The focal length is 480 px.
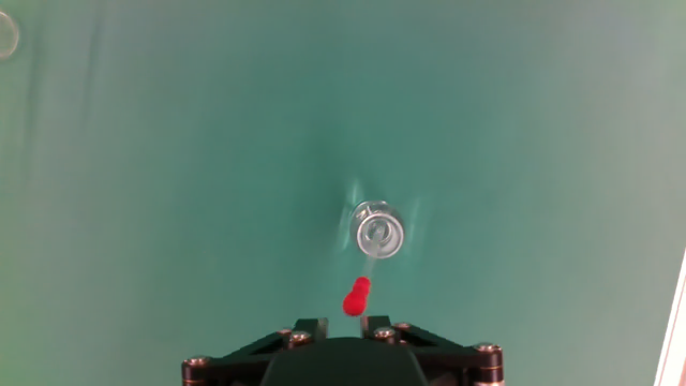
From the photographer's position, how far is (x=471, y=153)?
0.452 metres

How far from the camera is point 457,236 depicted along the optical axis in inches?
18.06

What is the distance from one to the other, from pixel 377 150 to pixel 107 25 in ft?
0.887

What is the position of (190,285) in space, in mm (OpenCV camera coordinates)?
(-149, 81, 461)

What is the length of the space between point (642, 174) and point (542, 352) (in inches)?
7.56

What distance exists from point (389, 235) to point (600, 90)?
0.246 metres

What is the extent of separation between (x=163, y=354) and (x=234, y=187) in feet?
0.575

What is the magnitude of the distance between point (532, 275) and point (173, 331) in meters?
0.347

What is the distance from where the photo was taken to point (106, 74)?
0.444 meters

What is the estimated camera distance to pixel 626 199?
0.456 m

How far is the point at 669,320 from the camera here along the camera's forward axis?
1.528 ft

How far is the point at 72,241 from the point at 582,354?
0.497 m

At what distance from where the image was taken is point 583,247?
1.508ft

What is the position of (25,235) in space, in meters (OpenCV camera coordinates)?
(-0.302, 0.033, 0.455)

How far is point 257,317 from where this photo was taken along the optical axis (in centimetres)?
46.4

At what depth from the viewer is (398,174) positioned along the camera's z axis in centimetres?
45.3

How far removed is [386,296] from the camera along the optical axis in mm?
463

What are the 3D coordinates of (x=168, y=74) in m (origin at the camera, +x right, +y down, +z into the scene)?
(-0.163, -0.115, 0.445)
